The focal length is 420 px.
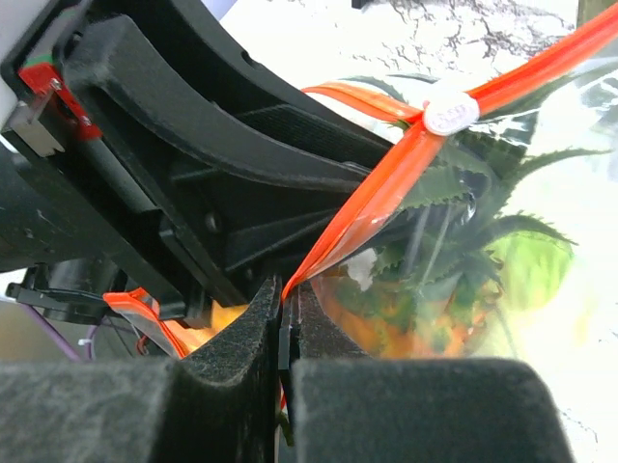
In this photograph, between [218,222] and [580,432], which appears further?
[580,432]

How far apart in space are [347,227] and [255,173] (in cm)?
3.1

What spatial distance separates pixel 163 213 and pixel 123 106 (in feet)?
0.134

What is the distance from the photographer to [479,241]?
14.3cm

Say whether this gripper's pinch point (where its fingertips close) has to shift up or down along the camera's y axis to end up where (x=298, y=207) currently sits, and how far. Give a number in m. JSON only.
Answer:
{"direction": "up", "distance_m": 0.027}

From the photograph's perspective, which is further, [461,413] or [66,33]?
[66,33]

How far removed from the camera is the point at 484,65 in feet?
1.294

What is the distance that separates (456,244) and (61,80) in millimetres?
122

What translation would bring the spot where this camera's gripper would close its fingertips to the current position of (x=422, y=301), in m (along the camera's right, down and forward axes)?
(0.048, 0.006, 0.001)

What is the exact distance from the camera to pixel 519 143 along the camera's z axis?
129 millimetres

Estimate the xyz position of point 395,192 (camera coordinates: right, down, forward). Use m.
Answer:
(0.025, -0.012, 0.124)

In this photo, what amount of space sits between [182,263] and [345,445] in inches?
4.65

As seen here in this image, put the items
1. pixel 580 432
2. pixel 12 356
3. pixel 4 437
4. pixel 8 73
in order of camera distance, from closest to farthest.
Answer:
pixel 4 437
pixel 8 73
pixel 580 432
pixel 12 356

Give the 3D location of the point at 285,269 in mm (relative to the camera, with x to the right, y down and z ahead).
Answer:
(-9, 14, 157)

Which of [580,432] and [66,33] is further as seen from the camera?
[580,432]

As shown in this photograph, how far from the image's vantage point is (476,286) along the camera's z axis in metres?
0.151

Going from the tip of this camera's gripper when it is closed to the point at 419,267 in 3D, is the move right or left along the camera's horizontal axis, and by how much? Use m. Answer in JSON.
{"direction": "right", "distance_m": 0.046}

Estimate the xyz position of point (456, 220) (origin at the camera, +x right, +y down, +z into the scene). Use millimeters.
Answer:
(49, -4, 139)

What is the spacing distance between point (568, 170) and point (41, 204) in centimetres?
16.3

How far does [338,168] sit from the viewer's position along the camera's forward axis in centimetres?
13.1

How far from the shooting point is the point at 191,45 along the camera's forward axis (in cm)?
11.8

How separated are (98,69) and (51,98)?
0.046 feet

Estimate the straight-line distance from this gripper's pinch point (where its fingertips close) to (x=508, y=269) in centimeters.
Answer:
8.0

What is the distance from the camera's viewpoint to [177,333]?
0.527 ft

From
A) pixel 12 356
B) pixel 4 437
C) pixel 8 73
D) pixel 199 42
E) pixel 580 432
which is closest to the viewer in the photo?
pixel 4 437

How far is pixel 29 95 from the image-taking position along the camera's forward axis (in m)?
0.088

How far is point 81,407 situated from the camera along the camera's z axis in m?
0.032
